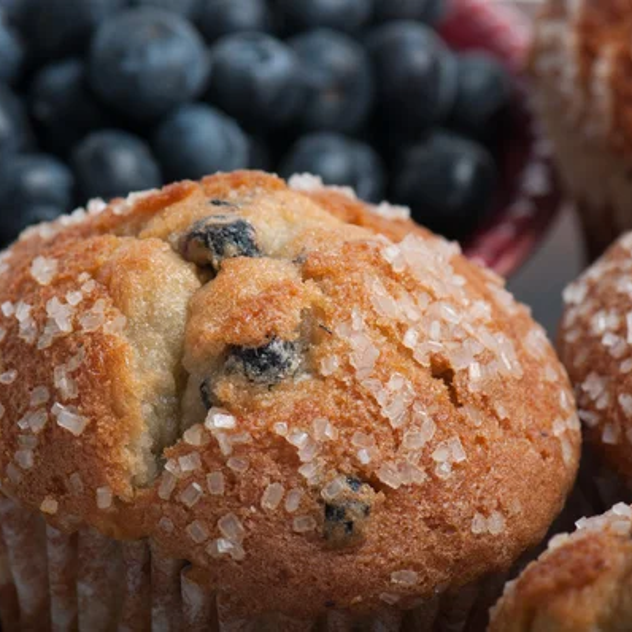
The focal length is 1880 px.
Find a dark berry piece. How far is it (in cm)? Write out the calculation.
Position in the image: (148, 62)
Edges: (89, 64), (208, 61)
Apparent size = sqrt((208 - 89)**2 + (64 - 61)**2) = 119 px
Real size ~ 1.7 cm
Distance = focal length * real size / apparent size = 1880 * 1.7 / 119 = 26.9 cm
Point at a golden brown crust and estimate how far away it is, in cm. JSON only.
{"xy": [283, 388], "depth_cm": 20.0}
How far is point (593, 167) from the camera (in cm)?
28.5
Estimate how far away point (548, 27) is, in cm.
28.9
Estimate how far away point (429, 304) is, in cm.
20.8
